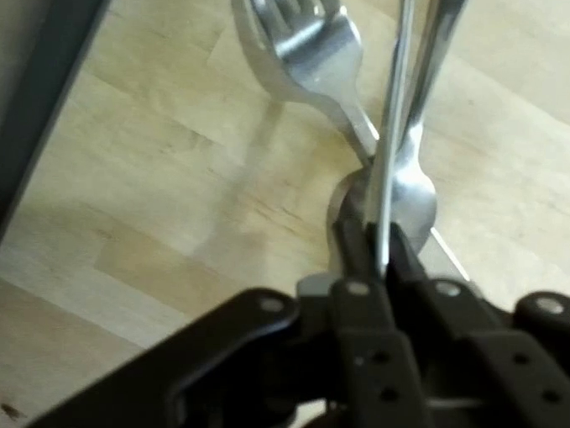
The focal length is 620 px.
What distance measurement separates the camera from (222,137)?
0.228 meters

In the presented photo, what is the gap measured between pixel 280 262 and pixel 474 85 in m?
0.098

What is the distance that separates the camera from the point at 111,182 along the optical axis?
233 millimetres

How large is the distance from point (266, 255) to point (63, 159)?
0.285 feet

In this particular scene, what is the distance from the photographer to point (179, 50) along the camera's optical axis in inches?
8.54

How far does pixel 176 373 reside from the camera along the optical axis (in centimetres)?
9.9

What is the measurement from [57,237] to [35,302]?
31 mm

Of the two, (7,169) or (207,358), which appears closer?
(207,358)

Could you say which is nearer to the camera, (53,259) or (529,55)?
(529,55)

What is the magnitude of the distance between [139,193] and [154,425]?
0.155 meters

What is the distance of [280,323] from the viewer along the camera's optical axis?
0.380 ft

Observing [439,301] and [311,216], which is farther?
[311,216]

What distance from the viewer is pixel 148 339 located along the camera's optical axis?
0.844ft

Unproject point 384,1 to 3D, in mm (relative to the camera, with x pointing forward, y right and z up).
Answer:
(213, 34, 73)

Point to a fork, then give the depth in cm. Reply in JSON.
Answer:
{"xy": [327, 54], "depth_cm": 20.7}

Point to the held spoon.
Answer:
(396, 79)

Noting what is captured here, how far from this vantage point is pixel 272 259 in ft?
0.806

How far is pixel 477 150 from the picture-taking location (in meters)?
0.233

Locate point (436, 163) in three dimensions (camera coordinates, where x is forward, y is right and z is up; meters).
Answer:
(0.234, 0.056, 0.019)
